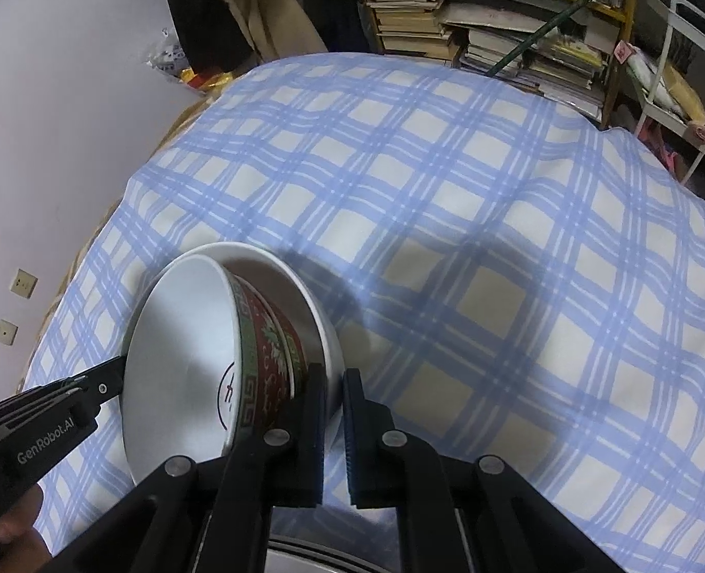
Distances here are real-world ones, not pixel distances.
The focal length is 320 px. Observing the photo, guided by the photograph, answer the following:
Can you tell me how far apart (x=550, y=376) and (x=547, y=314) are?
0.032m

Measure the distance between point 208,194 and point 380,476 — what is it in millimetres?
242

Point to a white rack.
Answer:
(679, 59)

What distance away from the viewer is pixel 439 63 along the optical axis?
2.297 ft

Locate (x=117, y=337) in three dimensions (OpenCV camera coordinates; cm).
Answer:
(-19.2, 4.1, 20.5)

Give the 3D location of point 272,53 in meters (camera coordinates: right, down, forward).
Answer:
(-0.229, -0.718, 0.755)

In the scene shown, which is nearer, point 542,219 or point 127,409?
point 127,409

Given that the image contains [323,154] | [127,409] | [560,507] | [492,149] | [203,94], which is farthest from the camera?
[203,94]

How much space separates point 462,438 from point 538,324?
6.9cm

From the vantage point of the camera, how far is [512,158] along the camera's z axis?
18.7cm

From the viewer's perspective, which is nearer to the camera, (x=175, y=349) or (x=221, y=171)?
(x=175, y=349)

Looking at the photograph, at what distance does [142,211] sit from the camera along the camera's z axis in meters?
0.260

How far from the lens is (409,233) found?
0.596ft

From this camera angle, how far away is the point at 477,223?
17.3cm

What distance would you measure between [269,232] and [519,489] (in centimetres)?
19.4

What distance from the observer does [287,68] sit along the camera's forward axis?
31.4cm

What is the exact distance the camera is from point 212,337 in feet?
0.481

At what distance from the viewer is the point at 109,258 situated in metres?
0.255
